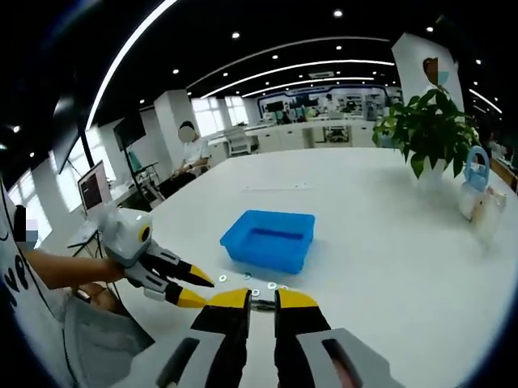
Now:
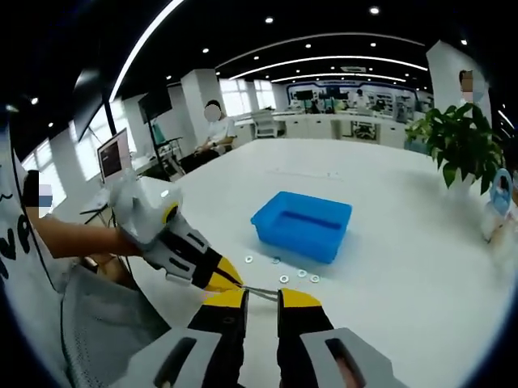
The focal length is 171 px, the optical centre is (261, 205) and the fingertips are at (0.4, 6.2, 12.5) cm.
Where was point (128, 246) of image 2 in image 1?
[115, 270]
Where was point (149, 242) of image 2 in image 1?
[131, 257]
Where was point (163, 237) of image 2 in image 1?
[141, 258]
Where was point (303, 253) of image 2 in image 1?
[271, 267]
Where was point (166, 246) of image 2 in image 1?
[143, 266]
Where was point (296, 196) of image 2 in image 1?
[262, 213]
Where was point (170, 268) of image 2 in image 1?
[146, 284]
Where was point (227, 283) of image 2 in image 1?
[197, 296]
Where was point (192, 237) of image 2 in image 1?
[164, 254]
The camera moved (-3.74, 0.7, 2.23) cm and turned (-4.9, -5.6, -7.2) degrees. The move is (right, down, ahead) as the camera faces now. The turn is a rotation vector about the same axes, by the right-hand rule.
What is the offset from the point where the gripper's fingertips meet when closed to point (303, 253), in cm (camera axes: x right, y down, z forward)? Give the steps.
Match in image 1: (271, 267)
Lens distortion: too large to triangulate
Depth by eye ~ 28.6 cm
Right of the camera ~ 7.3 cm
Down from the camera ~ 8.3 cm
From the fingertips = (right, down, depth) - fingertips = (7.3, 8.3, 28.6) - (0.4, 6.2, 12.5) = (6.9, 2.1, 16.1) cm
Would closing now pinch that exact spot? no
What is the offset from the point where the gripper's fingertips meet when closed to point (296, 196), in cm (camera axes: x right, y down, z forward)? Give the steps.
Match in image 1: (262, 213)
Lens distortion: too large to triangulate
Depth by eye ~ 37.0 cm
Right of the camera = (x - centre x) * depth / focal length = (296 - 261) * 37.0 / 171 = 7.6 cm
Down from the camera = (y - centre y) * depth / focal length = (196 - 205) * 37.0 / 171 = -1.9 cm
From the fingertips = (right, down, depth) - fingertips = (7.6, -1.9, 37.0) - (0.4, 6.2, 12.5) = (7.2, -8.1, 24.5) cm
Would closing now pinch that exact spot? no
